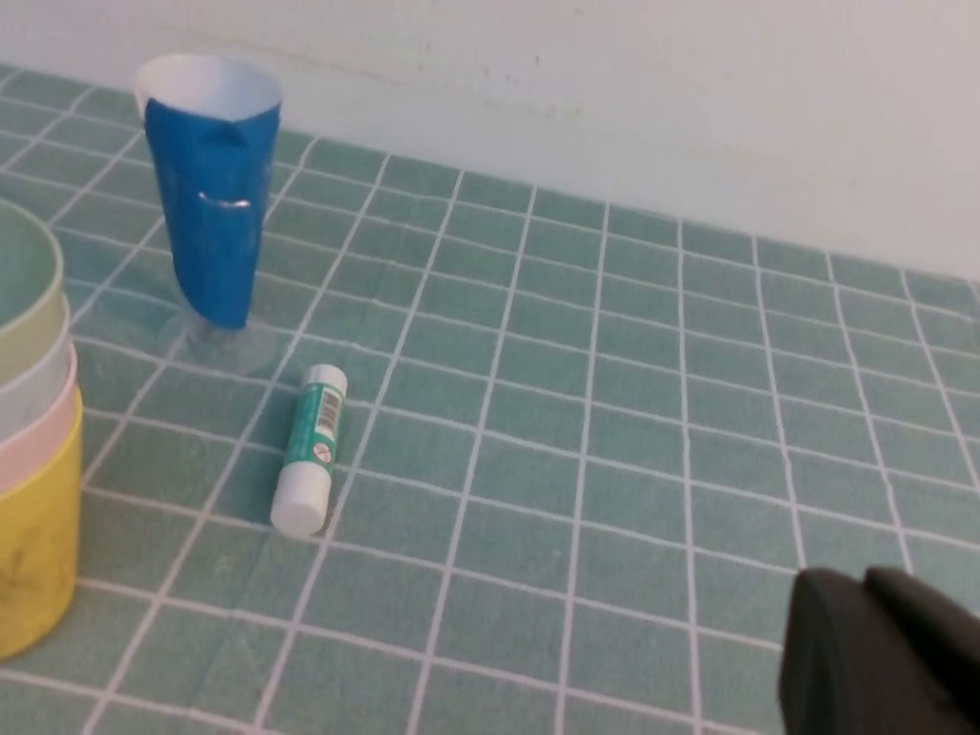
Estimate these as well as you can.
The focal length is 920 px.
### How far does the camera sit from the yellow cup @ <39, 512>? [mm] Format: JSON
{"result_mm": 264}

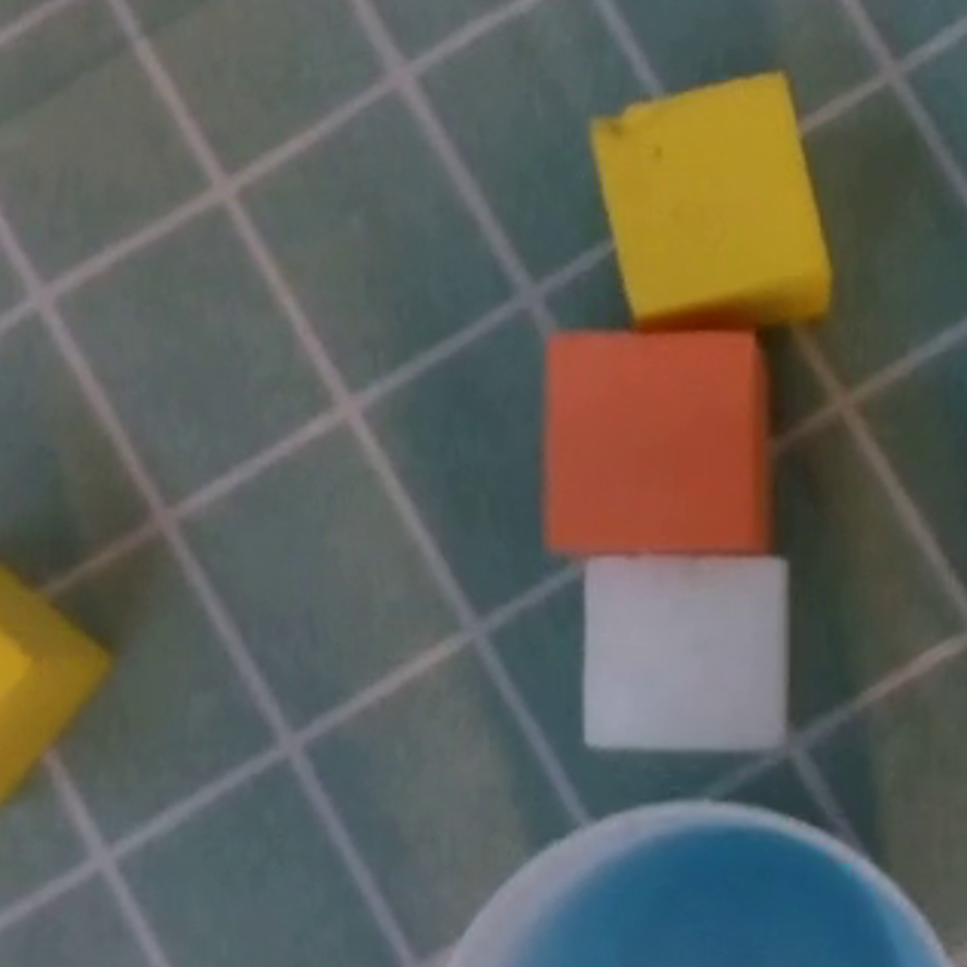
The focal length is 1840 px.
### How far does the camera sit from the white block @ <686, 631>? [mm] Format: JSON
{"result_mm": 314}

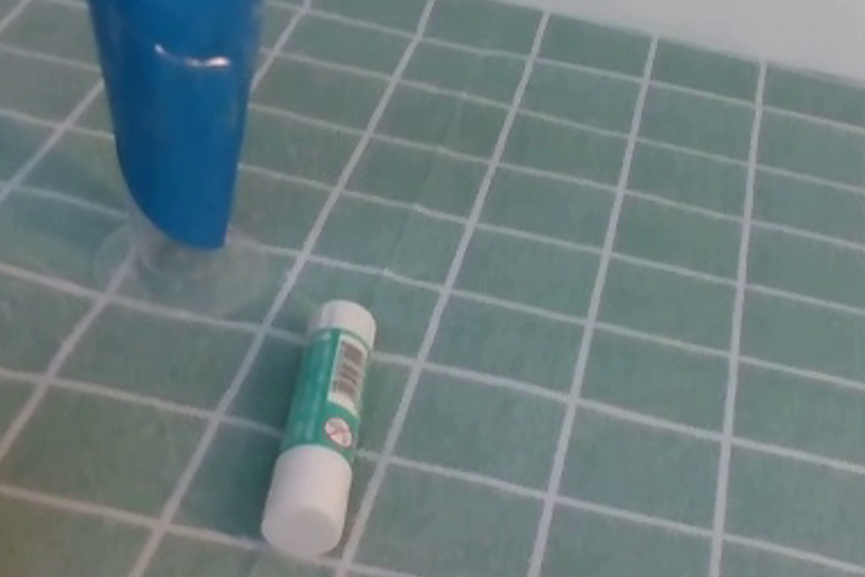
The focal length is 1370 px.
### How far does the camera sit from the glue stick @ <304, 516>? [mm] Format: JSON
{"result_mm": 354}

